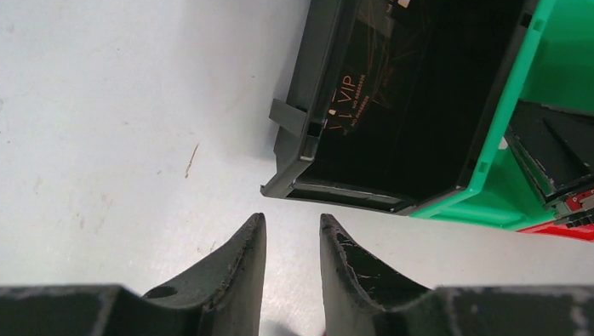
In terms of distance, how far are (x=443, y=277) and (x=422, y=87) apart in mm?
197

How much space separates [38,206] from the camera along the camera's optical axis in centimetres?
23.0

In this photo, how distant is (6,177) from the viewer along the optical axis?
22.0 cm

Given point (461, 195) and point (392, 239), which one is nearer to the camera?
point (461, 195)

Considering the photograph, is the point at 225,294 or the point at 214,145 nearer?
the point at 225,294

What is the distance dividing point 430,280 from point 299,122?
0.812 ft

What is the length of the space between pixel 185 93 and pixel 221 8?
0.191 ft

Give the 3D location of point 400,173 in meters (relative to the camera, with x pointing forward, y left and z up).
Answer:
(0.288, -0.081, -0.005)

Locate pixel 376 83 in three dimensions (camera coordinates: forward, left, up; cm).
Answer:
(27.6, -6.0, 6.3)

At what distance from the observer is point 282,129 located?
25.4cm

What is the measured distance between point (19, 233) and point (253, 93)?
0.580 ft

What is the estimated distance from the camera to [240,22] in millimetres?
239

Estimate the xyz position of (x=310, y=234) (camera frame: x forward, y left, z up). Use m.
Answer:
(0.300, -0.011, -0.055)

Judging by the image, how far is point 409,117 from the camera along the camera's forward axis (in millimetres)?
291

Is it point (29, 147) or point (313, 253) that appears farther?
point (313, 253)

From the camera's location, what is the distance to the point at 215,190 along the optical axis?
264 millimetres

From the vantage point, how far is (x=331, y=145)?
27.8 centimetres

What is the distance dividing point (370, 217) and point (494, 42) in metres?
0.159

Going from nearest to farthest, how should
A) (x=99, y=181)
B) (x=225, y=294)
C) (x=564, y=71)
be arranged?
(x=225, y=294), (x=99, y=181), (x=564, y=71)

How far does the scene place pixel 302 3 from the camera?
0.815 feet

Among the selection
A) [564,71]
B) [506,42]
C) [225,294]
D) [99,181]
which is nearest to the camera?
[225,294]

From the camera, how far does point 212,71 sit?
0.242 metres

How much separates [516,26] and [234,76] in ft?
0.571
